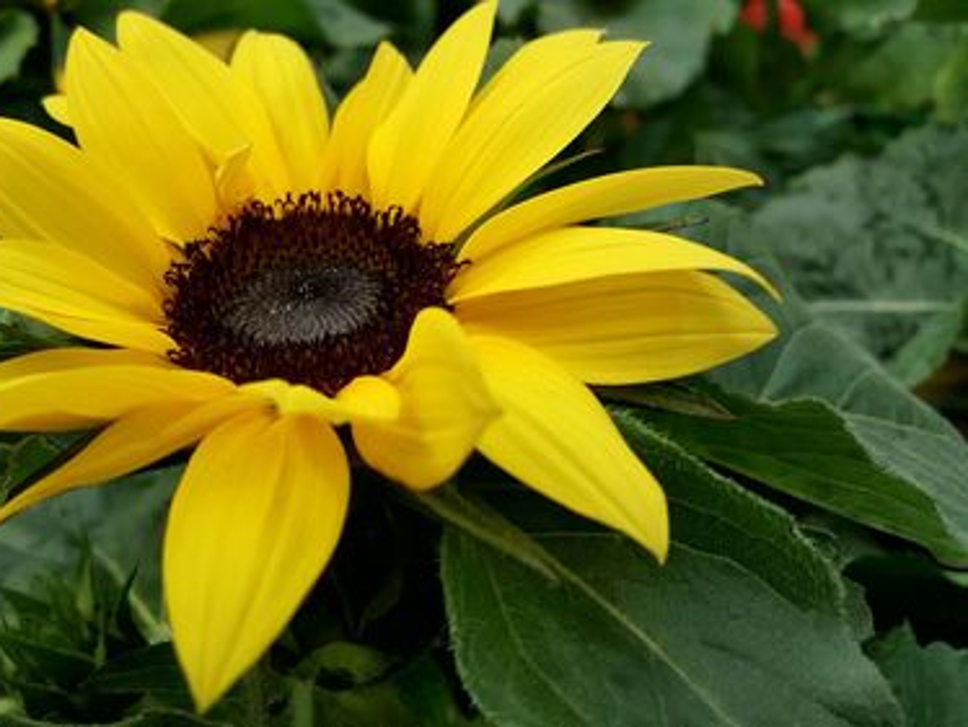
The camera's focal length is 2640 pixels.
Question: How far does the camera sit from the yellow petal at pixel column 53, row 394?
A: 777 mm
B: 358 mm
C: 76 mm
D: 165 mm
Answer: B

Question: Give me the longest visible dimension of the dark brown disc floret at pixel column 304, row 291.
A: 23 mm
B: 47 mm
Answer: B

Question: Checking: how far is the yellow petal at pixel column 53, row 394 from the dark brown disc floret at pixel column 304, row 291?
A: 74 mm
B: 36 mm
Answer: A

